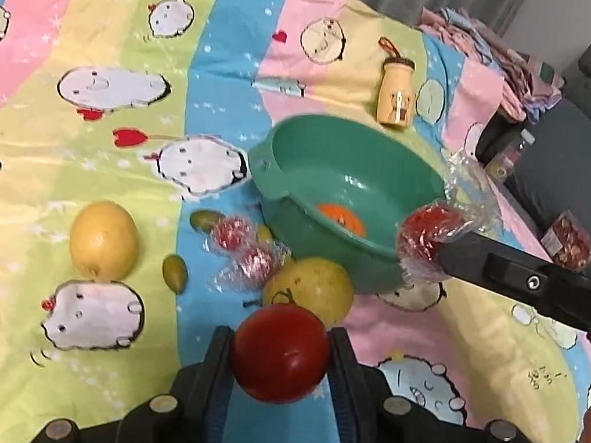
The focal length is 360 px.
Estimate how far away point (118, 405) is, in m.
0.178
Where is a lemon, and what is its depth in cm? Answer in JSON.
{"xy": [104, 233], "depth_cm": 21.4}
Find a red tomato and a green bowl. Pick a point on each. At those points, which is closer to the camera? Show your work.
Red tomato: at (278, 356), depth ≈ 9.8 cm
Green bowl: at (314, 160), depth ≈ 39.4 cm
Comparison: 9.8 < 39.4
Closer to the camera: red tomato
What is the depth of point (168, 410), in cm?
7.4
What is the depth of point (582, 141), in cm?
67.2
